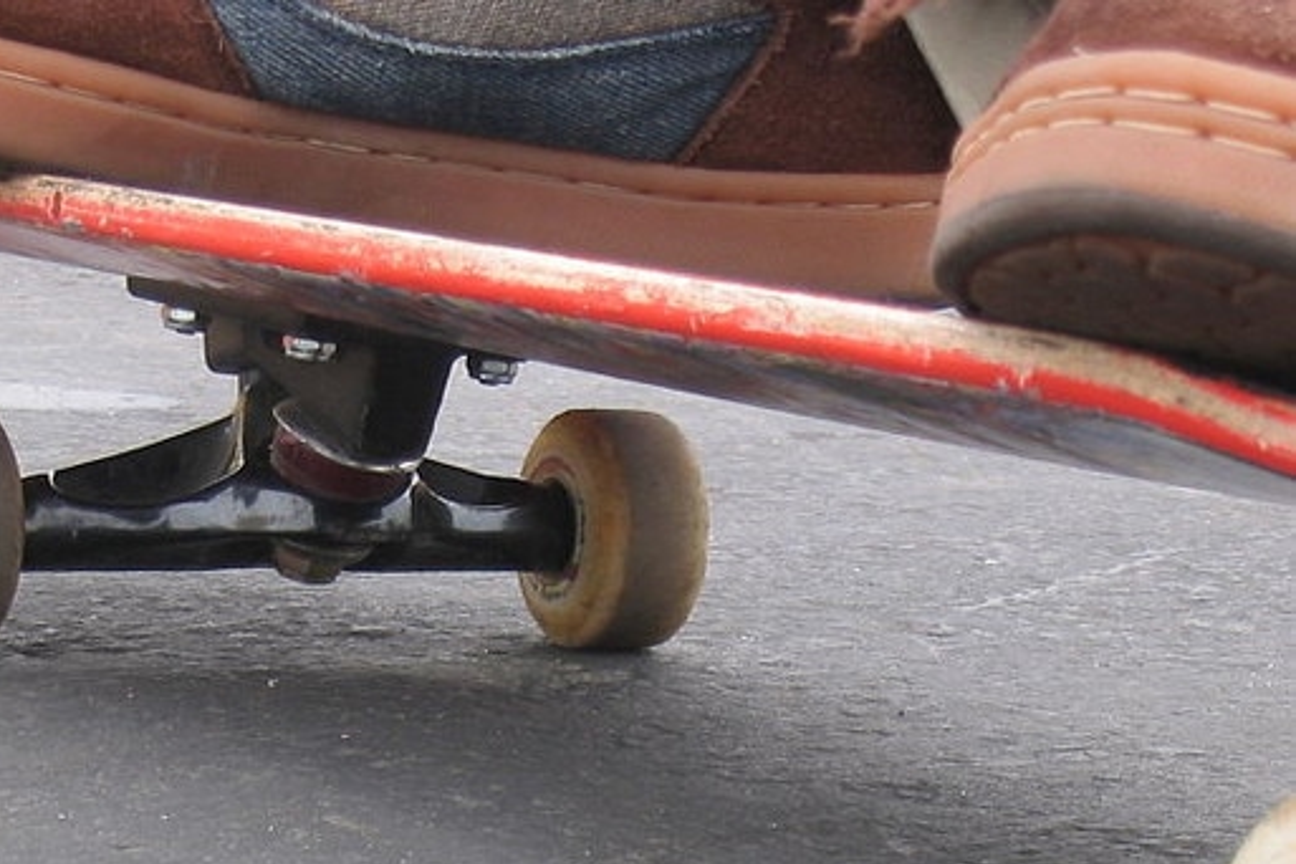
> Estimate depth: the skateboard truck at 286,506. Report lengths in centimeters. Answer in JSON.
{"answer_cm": 95.5}
